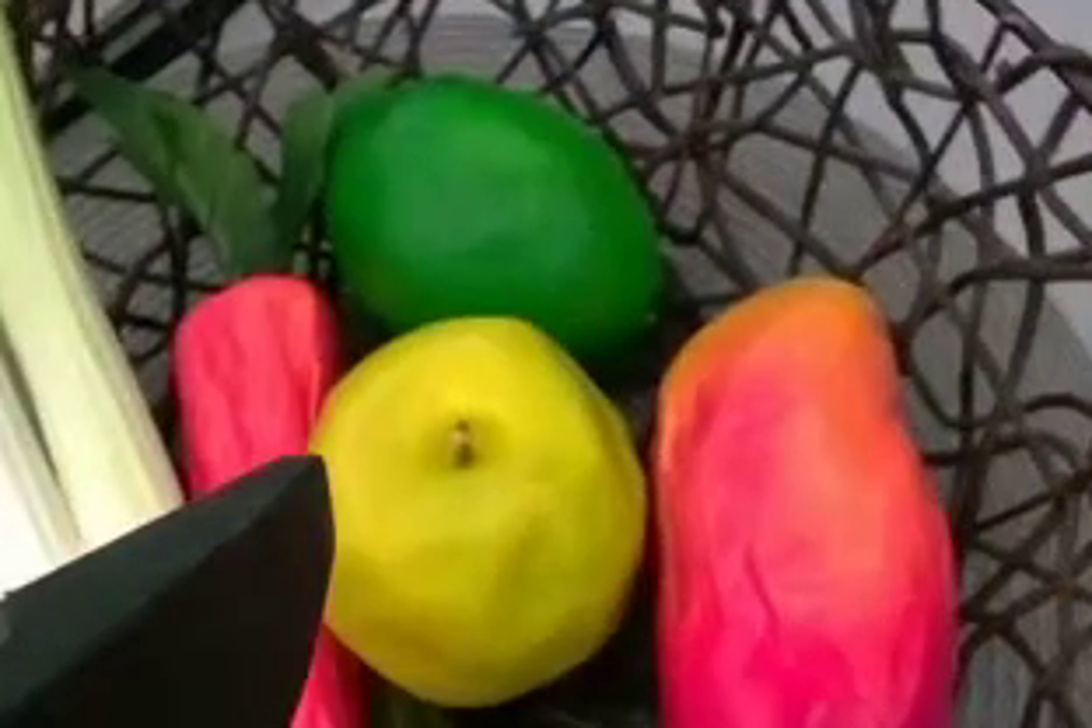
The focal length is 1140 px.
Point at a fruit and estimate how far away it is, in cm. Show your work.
Location: (470, 442)
Endpoints: (466, 318), (497, 702)
Apparent size = √((497 − 466)² + (702 − 318)²) = 385 px
Real size ≈ 7.4 cm
Distance from the camera = focal length × real size / apparent size = 1140 × 7.4 / 385 = 21.9 cm
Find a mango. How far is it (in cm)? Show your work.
Location: (806, 586)
Endpoints: (658, 579), (952, 572)
Apparent size = √((952 − 658)² + (579 − 572)²) = 294 px
Real size ≈ 5.5 cm
Distance from the camera = focal length × real size / apparent size = 1140 × 5.5 / 294 = 21.3 cm
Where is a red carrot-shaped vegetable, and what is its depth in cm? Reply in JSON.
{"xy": [253, 341], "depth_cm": 25.0}
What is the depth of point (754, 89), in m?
0.285
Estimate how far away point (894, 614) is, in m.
0.203
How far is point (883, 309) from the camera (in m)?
0.273
